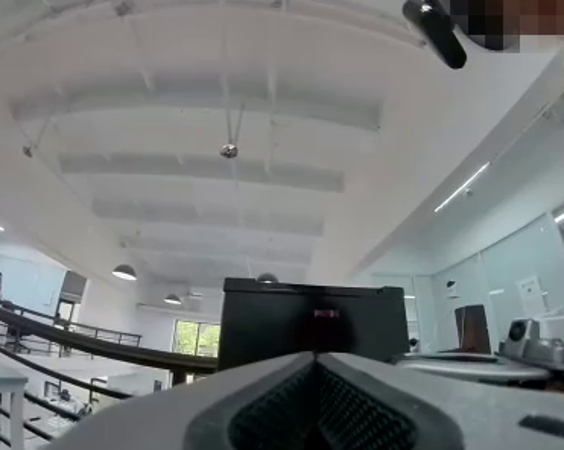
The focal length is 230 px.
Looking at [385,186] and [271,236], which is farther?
[271,236]

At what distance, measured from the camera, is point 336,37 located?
6.367 feet

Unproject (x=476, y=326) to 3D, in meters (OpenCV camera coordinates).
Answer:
(1.246, 0.647, 1.082)

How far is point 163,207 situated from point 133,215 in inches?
30.93

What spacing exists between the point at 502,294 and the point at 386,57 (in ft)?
11.618

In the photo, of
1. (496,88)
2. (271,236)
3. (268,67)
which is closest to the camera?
(496,88)

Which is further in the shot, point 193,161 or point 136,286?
point 136,286

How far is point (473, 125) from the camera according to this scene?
1166 millimetres

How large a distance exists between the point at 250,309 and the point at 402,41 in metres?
2.521

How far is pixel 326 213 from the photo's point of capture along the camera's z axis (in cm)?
479.8

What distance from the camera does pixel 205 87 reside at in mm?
2582

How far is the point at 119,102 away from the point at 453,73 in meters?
3.668

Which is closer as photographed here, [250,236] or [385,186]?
[385,186]

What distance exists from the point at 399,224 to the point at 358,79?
1.719 meters

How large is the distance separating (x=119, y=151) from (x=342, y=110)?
3.619 metres

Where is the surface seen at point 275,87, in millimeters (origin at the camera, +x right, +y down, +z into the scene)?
(-104, -1622, 2535)

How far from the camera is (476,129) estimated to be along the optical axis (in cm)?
114.3

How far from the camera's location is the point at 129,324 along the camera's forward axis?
6210 millimetres

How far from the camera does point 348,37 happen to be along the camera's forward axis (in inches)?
75.54

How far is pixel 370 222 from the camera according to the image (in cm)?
280.7

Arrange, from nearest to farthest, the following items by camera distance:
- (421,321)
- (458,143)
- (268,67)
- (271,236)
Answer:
(458,143)
(268,67)
(421,321)
(271,236)

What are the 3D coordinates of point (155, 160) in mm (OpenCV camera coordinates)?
(-2177, -1121, 3756)

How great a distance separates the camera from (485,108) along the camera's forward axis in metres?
1.050
